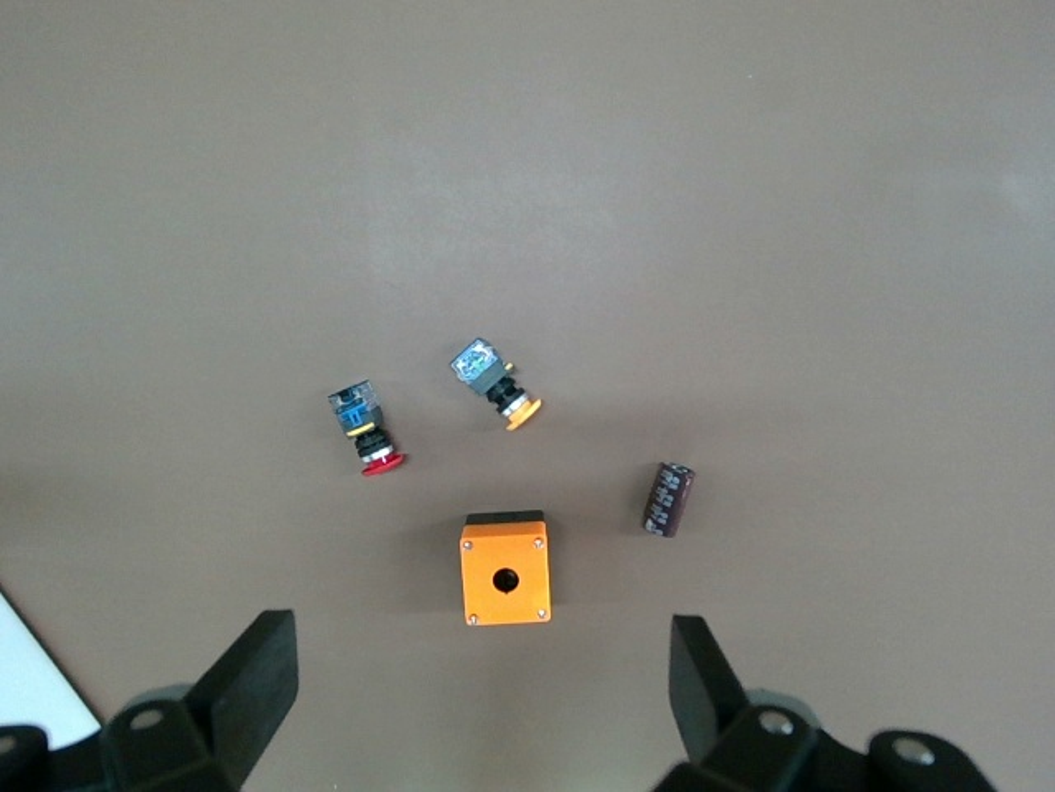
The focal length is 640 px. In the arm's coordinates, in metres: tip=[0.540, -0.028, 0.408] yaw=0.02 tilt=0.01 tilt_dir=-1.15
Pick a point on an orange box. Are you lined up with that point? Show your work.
Orange box: pixel (506, 543)
Where the gripper would land: (513, 414)
Offset right in the image ≈ -0.007 m
Offset up in the image ≈ -0.103 m
Image right, in the arm's axes = (cos(yaw), sin(yaw)) = (cos(0.02), sin(0.02)) = (1.000, 0.020)
Image up, in the arm's axes = (-sin(yaw), cos(yaw)) = (-0.020, 1.000)
Move = offset right · image right + offset up · image up = -0.007 · (1.000, 0.020) + (-0.103) · (-0.020, 1.000) = (-0.005, -0.103) m
Goal = tip + move = (0.540, -0.028) + (-0.005, -0.103) = (0.535, -0.131) m
Length of the move = √((-0.005)² + (-0.103)²) = 0.103 m
Lined up (within 0.02 m)? 0.103 ≥ 0.02, so no
